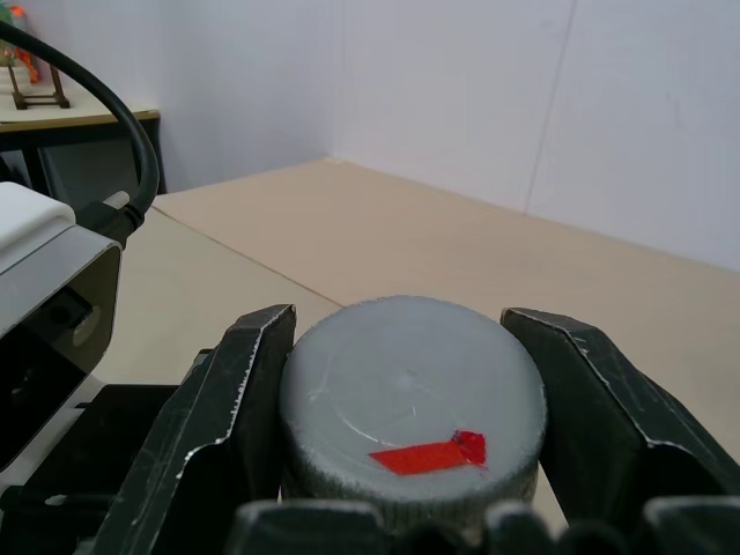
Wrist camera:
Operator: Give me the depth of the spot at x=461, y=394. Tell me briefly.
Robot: It's 7.5 cm away.
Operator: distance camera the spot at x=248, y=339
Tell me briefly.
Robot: Roughly 7.5 cm.
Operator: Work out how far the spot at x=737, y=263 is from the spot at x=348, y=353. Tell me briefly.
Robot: Looks like 62.2 cm.
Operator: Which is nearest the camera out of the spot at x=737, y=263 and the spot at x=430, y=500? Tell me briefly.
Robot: The spot at x=430, y=500 is closer to the camera.
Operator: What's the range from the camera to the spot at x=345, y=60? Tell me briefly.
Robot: Its depth is about 76.2 cm.
